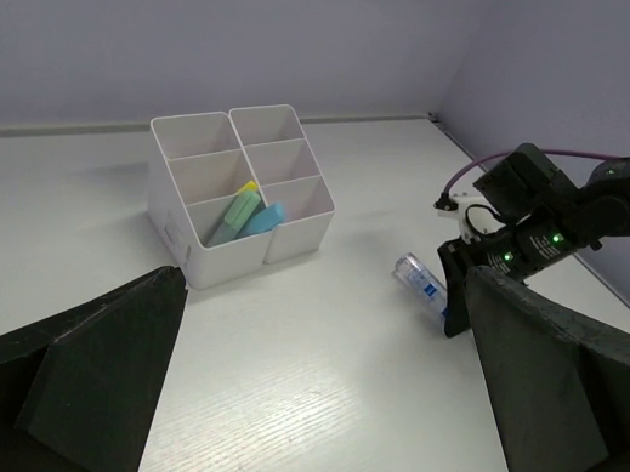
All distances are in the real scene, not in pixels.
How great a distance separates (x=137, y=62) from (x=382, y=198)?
1.378 ft

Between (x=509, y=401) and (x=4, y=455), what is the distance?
10.3 cm

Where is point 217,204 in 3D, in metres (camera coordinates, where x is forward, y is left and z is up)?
(0.530, 0.106, 0.035)

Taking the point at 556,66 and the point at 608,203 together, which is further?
the point at 556,66

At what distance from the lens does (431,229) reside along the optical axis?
75.0 centimetres

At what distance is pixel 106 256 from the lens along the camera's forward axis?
21.35 inches

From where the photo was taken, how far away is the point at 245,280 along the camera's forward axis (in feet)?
1.878

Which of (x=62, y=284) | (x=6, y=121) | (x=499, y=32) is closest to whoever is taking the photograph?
(x=62, y=284)

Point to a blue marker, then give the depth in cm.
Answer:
(264,220), 53.4 cm

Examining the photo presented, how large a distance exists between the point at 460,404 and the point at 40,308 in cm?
45.1

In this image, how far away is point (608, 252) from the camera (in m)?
0.817

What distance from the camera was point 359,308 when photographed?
592 mm

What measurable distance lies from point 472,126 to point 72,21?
77.8cm

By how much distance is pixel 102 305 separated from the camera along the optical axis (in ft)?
0.364

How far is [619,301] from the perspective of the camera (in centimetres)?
75.5

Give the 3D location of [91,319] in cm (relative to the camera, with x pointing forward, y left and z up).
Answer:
(10.2, 4.6, -1.7)

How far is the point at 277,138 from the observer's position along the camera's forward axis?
65.6cm

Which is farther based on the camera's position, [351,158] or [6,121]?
[351,158]

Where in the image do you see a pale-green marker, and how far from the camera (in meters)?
(238, 214), 0.532 meters
